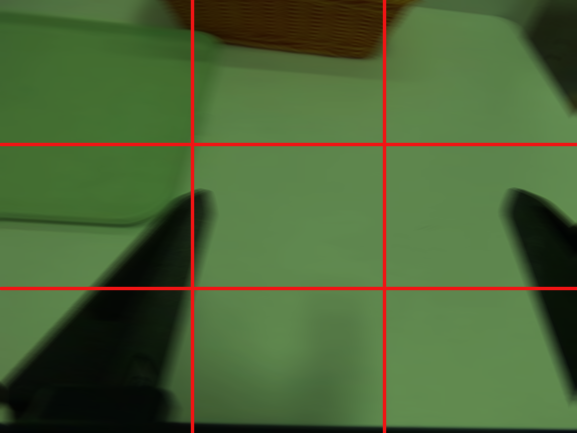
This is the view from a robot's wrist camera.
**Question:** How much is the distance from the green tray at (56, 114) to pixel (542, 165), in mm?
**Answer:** 450

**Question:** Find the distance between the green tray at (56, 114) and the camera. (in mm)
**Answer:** 362

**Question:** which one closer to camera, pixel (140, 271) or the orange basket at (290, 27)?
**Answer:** pixel (140, 271)

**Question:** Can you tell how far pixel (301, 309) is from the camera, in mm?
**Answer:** 255

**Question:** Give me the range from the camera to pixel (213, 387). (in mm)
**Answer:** 224

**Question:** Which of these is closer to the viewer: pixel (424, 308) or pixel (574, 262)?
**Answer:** pixel (574, 262)

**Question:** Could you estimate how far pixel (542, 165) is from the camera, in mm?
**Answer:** 355

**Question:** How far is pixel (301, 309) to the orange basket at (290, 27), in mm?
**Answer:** 315

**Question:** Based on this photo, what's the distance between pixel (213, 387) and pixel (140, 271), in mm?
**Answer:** 160

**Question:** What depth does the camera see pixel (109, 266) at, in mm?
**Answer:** 270

